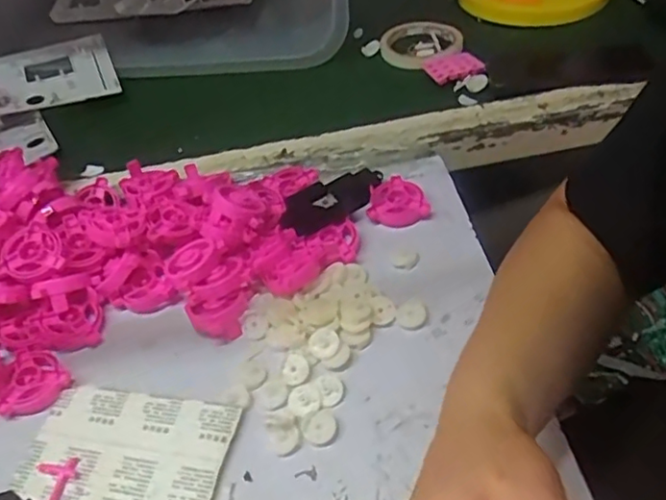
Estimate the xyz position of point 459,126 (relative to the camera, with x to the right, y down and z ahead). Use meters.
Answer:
(0.127, -0.123, 0.625)

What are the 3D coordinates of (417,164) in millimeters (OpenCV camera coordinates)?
(82, -83, 610)

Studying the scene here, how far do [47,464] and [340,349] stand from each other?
221 millimetres

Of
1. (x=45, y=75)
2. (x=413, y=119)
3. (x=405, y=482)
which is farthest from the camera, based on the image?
(x=45, y=75)

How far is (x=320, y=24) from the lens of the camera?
0.803 metres

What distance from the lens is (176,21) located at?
0.846 metres

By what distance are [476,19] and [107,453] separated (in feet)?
2.135

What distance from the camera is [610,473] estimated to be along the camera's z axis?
0.410 m

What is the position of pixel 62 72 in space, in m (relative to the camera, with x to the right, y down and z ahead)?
(-0.335, -0.220, 0.779)

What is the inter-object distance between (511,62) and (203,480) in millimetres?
602

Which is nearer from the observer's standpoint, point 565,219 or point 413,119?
point 565,219

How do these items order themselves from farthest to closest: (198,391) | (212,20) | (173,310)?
(212,20) > (173,310) > (198,391)

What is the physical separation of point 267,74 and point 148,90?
147mm

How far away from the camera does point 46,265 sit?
0.515 m

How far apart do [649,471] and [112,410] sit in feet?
1.219

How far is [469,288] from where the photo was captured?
497mm

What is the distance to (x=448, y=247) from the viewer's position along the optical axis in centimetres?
53.4

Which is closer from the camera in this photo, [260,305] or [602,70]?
[260,305]

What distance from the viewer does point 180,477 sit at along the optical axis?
0.419 m

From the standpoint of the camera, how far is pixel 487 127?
62.4cm

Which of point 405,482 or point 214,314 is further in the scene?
point 214,314

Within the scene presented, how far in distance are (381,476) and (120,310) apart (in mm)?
262

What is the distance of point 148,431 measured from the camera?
446 millimetres
